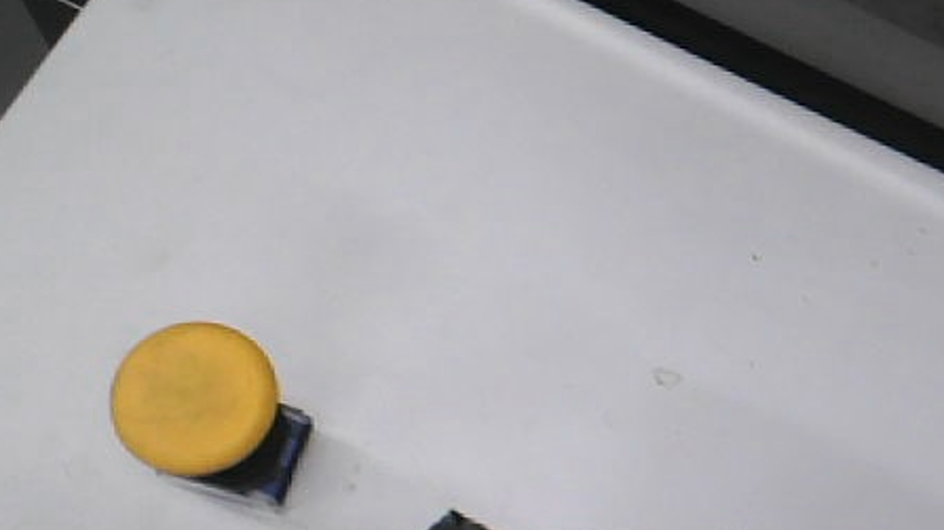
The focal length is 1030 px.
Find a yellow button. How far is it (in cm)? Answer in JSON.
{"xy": [193, 389], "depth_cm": 24.6}
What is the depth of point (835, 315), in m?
0.36
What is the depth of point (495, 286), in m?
0.34
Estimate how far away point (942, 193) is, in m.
0.38
